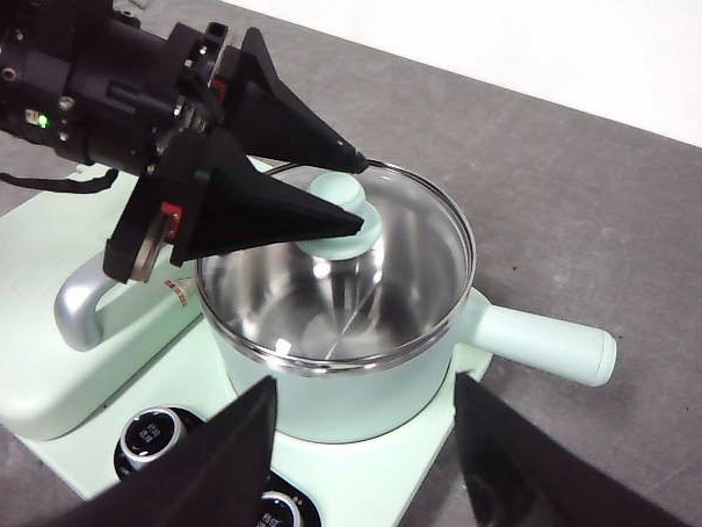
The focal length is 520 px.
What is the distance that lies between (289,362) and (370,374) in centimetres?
4.0

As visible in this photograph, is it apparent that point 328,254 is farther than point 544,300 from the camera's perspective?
No

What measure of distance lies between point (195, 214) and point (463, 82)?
594 millimetres

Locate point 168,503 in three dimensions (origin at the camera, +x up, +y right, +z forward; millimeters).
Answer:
(-33, -25, 73)

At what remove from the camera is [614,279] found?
1.552ft

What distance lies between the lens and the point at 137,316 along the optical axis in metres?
0.34

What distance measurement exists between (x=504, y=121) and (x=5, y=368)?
22.47 inches

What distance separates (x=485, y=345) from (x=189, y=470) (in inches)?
9.49

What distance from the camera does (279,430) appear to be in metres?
0.32

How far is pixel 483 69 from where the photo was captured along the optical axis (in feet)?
2.33

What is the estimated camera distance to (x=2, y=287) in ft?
1.15

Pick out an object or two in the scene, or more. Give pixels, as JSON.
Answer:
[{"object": "lid", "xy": [367, 295]}]

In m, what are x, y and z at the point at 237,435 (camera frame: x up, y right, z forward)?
(-0.030, -0.020, 0.093)

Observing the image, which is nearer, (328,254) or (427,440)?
(328,254)

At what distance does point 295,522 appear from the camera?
0.27m

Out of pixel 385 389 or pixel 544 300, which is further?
pixel 544 300

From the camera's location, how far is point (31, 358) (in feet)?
1.04

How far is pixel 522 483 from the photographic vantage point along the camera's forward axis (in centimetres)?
8.0
